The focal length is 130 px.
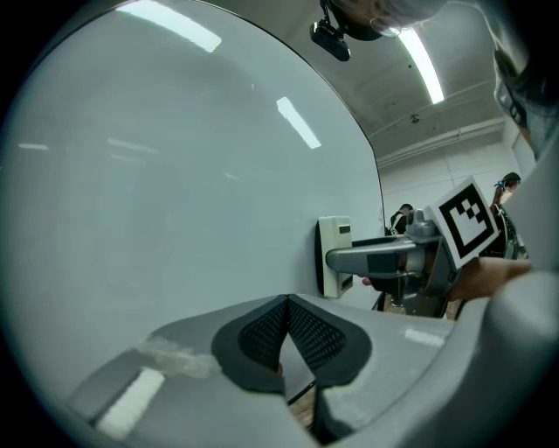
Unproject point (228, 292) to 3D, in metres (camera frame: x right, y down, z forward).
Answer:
(-0.049, 0.062, 0.108)

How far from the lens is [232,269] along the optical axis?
113 mm

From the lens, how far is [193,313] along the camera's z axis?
8.9 cm

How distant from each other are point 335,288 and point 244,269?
0.12 meters

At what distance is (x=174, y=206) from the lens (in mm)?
87

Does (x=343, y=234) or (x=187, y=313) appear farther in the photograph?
(x=343, y=234)

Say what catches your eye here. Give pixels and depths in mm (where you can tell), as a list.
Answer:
- whiteboard (157, 175)
- eraser (328, 234): 169 mm

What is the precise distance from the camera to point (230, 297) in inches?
4.29

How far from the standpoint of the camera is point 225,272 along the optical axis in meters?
0.11

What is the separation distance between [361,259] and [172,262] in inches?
6.88

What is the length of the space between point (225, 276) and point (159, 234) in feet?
0.21

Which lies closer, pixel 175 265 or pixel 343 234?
pixel 175 265

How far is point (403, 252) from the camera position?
0.10 m

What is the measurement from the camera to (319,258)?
188mm

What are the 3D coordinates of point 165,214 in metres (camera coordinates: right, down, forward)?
(-0.090, -0.008, 0.082)

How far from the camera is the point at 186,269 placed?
3.48 inches

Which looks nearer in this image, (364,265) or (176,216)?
(176,216)

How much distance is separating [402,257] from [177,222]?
8.01 inches
